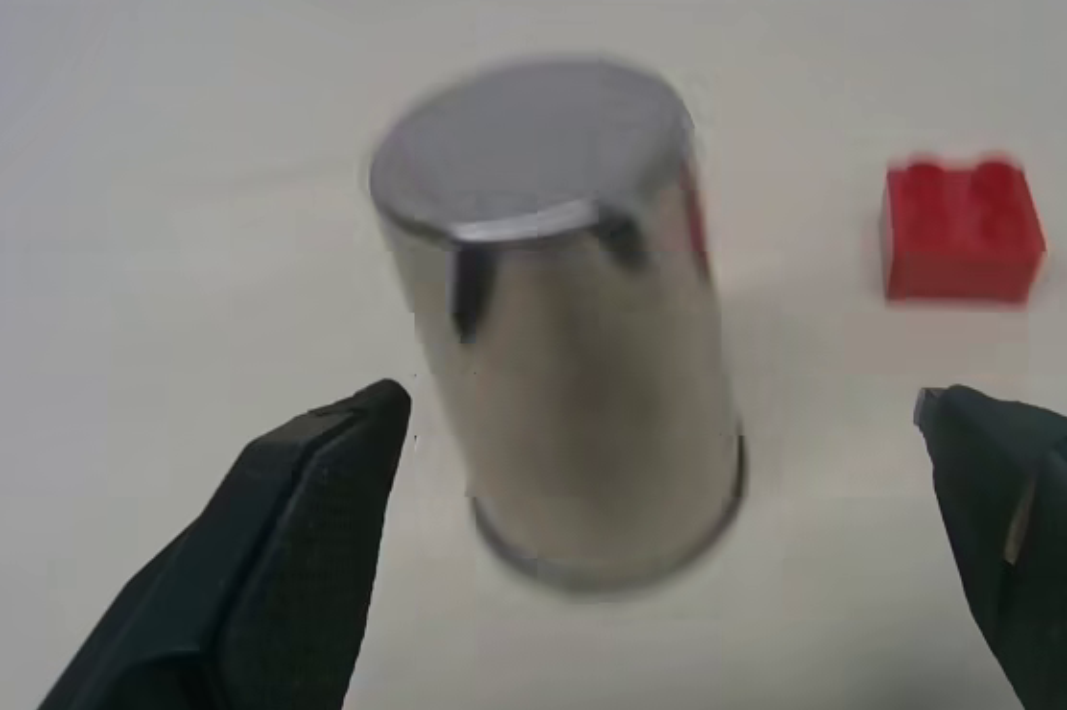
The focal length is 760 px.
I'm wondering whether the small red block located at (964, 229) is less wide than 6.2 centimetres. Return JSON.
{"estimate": true}
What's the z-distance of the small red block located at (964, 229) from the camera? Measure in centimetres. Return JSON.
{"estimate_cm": 18}
